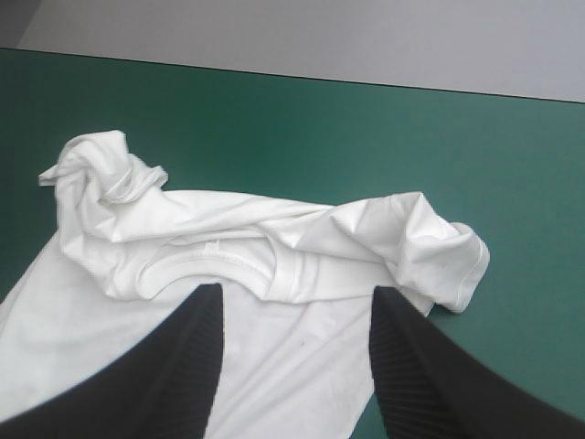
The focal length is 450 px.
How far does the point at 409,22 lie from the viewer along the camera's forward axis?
1482 millimetres

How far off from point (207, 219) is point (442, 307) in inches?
9.72

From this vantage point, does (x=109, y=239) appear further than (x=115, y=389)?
Yes

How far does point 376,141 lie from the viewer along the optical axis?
0.504 meters

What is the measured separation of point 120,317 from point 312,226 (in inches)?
8.47

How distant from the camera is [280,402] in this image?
402mm

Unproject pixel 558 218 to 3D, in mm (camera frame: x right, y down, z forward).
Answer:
(255, 19, 437)

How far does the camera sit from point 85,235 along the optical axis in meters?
0.477

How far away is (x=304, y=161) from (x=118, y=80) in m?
0.283

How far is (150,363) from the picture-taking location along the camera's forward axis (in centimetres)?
8.0

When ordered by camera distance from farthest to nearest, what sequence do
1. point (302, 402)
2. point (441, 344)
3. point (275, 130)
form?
1. point (275, 130)
2. point (302, 402)
3. point (441, 344)

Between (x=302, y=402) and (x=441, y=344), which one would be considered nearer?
(x=441, y=344)

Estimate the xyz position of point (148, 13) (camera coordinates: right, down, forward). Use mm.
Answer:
(-541, -696, 1716)

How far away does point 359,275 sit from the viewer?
17.22 inches

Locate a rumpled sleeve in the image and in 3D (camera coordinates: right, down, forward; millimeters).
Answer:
(430, 248), at (110, 40, 361)

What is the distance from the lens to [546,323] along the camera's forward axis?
0.400 m

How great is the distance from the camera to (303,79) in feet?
1.827

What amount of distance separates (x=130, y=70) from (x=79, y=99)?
7.4 centimetres
